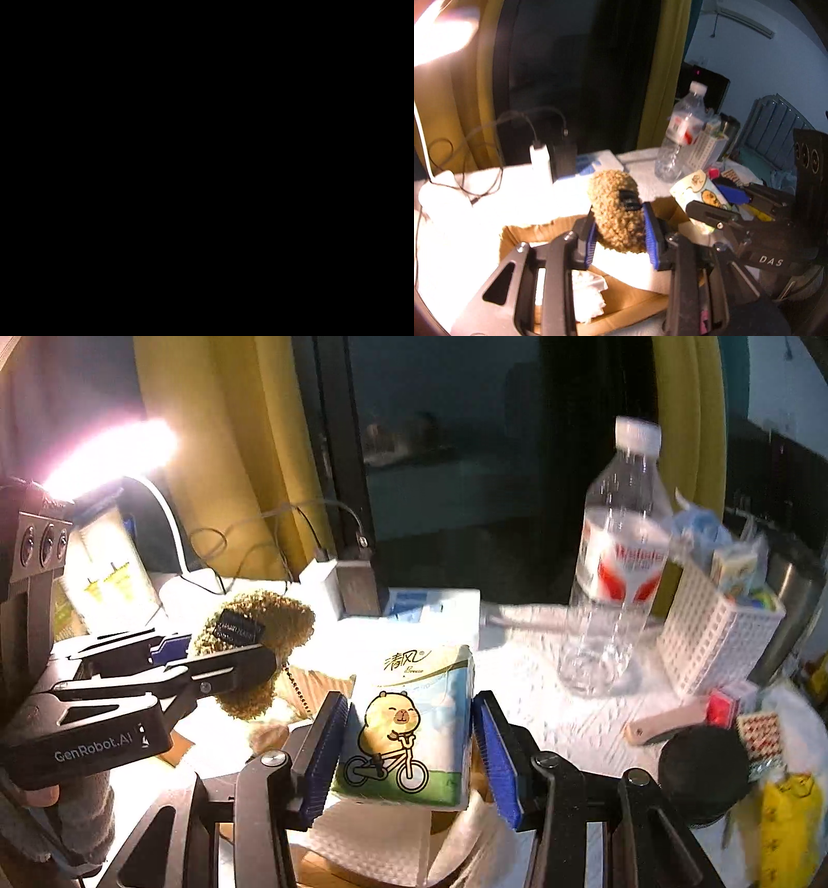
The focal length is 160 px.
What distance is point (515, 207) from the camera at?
22.1cm.
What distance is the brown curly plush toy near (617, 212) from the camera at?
9.4cm.
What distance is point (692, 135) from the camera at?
27.4cm.
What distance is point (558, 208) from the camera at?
24.3cm.
